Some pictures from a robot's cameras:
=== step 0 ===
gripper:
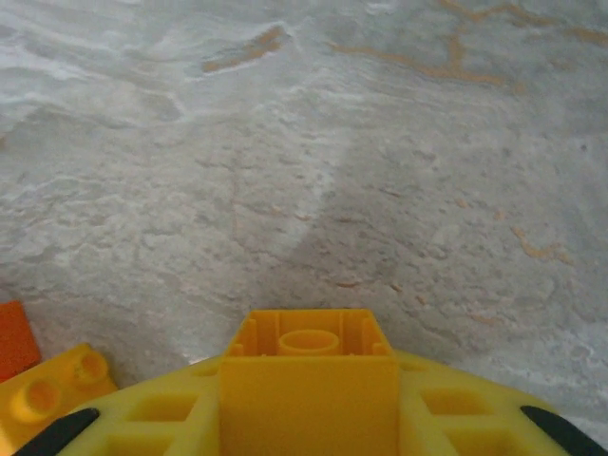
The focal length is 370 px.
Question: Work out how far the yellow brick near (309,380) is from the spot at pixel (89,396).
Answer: About 6.8cm

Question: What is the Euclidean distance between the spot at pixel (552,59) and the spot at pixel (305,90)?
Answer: About 5.9cm

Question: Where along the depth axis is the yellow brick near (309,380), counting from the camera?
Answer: About 6.4cm

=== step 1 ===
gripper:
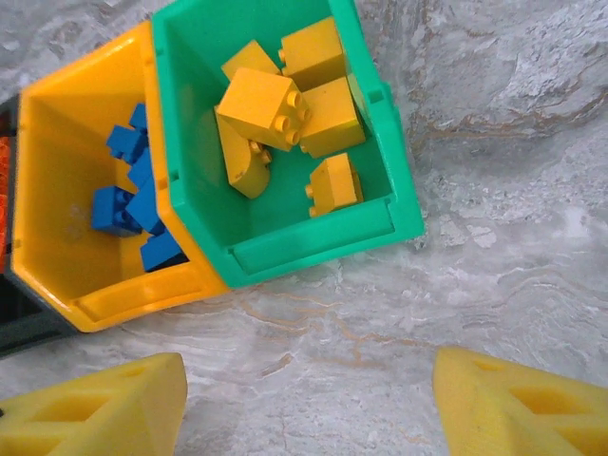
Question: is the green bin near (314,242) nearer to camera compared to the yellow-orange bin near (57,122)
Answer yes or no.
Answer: Yes

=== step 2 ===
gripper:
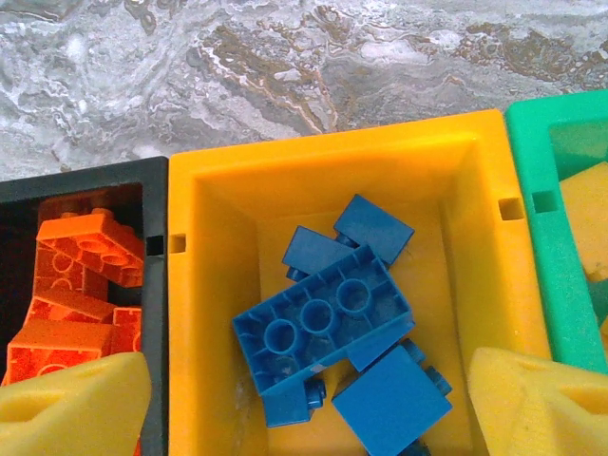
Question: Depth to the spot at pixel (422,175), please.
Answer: About 15.1cm

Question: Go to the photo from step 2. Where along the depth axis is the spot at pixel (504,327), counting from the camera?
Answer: About 11.8cm

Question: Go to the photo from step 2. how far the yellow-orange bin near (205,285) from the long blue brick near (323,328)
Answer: About 4.9cm

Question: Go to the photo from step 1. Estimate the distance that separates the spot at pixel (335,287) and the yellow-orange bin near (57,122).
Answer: About 24.5cm

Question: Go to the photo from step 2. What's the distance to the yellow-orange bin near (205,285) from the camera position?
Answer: About 13.5cm

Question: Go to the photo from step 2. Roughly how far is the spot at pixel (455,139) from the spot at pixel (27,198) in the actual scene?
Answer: About 16.6cm

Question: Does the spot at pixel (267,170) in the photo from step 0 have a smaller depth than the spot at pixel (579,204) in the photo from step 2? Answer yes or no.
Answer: Yes

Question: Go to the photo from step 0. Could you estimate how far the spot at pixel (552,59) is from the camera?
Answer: About 8.7cm

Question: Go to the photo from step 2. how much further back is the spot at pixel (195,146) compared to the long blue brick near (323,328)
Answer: About 8.3cm

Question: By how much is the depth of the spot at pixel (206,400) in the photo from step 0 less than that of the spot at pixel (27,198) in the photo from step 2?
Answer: 8.3cm

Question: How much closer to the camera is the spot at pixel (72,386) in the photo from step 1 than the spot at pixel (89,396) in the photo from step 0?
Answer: 2.3cm

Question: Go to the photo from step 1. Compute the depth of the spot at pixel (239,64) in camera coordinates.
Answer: About 26.2cm

